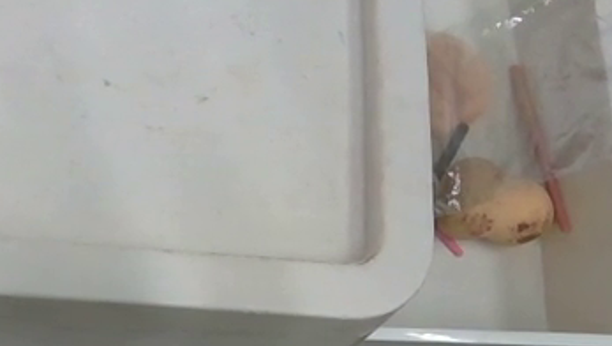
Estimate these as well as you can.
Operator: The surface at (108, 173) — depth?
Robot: It's 22 cm away.
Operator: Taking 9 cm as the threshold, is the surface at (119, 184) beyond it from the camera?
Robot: Yes
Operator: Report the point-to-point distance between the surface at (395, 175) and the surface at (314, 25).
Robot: About 6 cm, straight-line.
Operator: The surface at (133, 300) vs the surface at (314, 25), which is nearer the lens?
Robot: The surface at (133, 300) is nearer.
